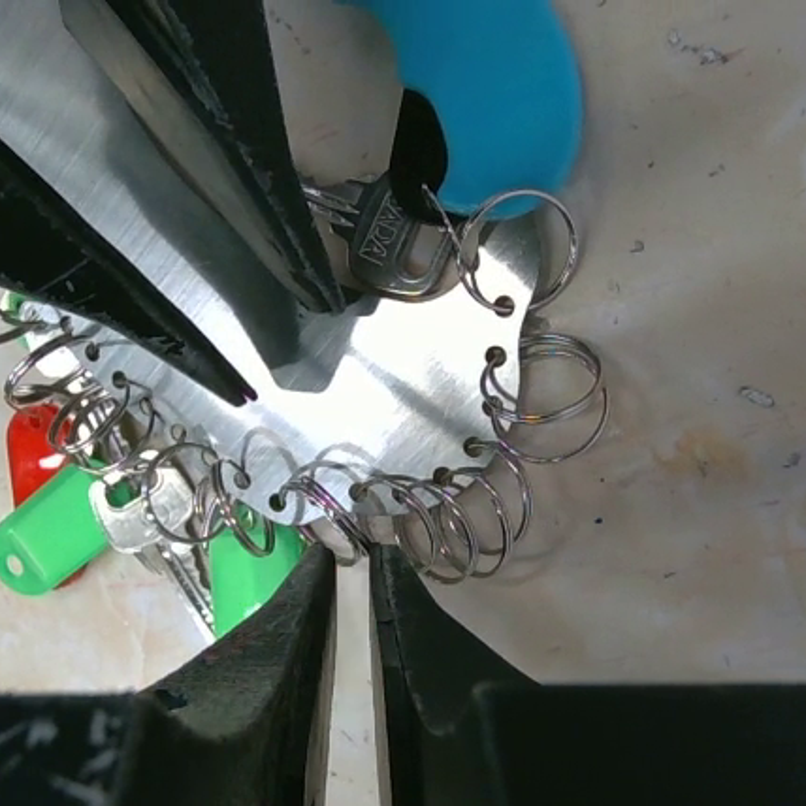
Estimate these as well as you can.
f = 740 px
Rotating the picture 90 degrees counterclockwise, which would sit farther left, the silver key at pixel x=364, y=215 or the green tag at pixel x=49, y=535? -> the silver key
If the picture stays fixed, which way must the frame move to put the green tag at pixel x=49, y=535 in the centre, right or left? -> left
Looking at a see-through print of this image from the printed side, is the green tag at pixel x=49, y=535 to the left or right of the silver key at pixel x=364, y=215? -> left
